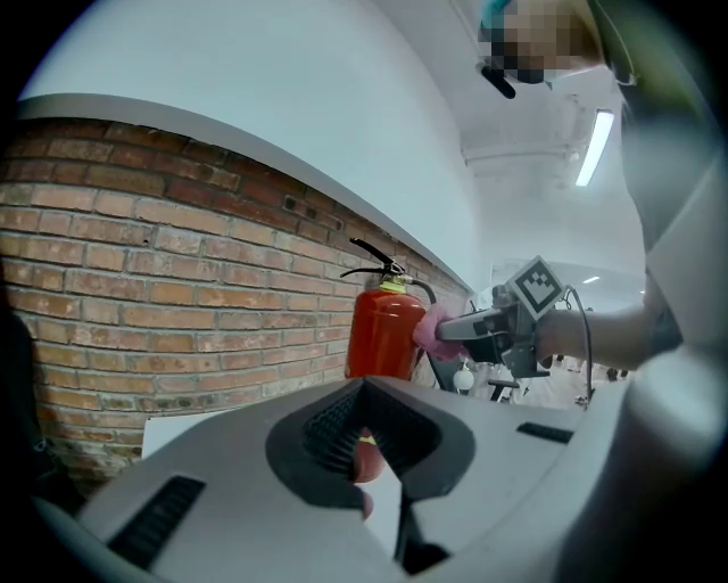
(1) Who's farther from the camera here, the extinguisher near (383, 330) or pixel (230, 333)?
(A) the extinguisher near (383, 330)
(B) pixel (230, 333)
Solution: B
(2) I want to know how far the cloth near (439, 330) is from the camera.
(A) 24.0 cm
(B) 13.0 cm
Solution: A
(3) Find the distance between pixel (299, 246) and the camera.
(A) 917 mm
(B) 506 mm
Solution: B
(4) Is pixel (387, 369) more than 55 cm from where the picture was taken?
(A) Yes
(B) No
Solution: B
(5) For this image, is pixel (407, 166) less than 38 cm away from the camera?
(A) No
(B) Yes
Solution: A
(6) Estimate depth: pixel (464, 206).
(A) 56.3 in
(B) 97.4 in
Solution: A
